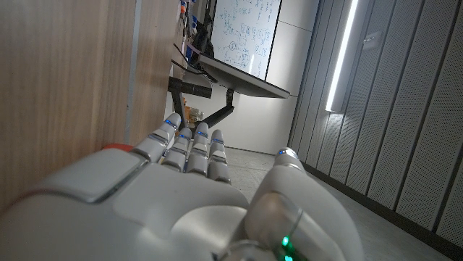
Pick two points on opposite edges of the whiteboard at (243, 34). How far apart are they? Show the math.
Physical span ~ 74.1 cm
Edge pixels: (212, 28), (272, 40)
Span in pixels = sqrt((272 - 212)**2 + (40 - 28)**2) = 61 px
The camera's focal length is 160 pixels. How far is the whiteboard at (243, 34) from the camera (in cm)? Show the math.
Distance from the camera = focal length * physical span / span in pixels = 160 * 74.1 / 61 = 194.4 cm
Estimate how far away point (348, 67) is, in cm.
164.0
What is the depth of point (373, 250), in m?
0.82
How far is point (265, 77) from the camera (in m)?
2.07
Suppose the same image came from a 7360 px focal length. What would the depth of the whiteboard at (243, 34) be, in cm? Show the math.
Distance from the camera = focal length * physical span / span in pixels = 7360 * 74.1 / 61 = 8940.6 cm
